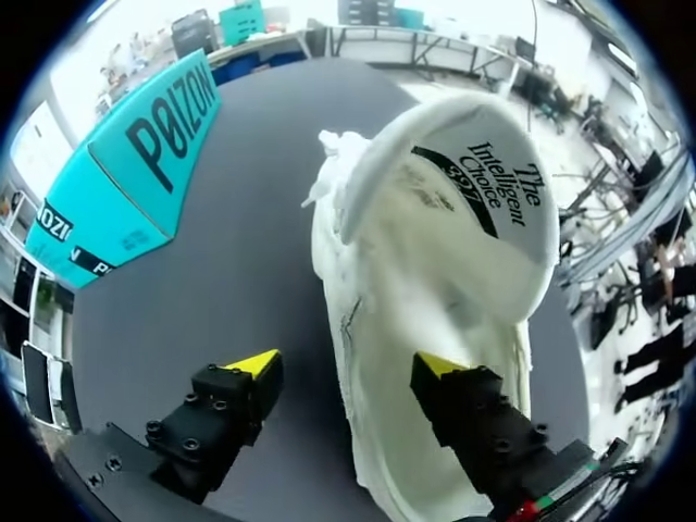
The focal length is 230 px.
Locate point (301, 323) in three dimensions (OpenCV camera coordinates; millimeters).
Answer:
(-36, 43, 169)

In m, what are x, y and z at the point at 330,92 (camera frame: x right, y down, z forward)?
(-0.035, -0.326, 0.340)

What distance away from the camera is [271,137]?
0.28m

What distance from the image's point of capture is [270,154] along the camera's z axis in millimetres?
256

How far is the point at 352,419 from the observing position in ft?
0.45

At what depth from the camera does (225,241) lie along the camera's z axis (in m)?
0.20

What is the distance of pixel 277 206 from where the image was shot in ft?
0.71

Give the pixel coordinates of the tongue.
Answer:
[479,185]

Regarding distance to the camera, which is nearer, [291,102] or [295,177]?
[295,177]

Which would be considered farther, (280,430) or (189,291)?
(189,291)

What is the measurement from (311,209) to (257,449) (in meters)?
0.22

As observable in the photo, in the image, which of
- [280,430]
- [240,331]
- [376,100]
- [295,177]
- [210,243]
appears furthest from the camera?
[376,100]

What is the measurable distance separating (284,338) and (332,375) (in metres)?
0.05

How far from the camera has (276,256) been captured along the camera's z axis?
194mm

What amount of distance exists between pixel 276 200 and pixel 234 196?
0.06m

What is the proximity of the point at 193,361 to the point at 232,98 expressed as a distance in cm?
53.6

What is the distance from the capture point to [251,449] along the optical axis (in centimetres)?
12.5

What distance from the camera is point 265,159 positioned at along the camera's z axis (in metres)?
0.25
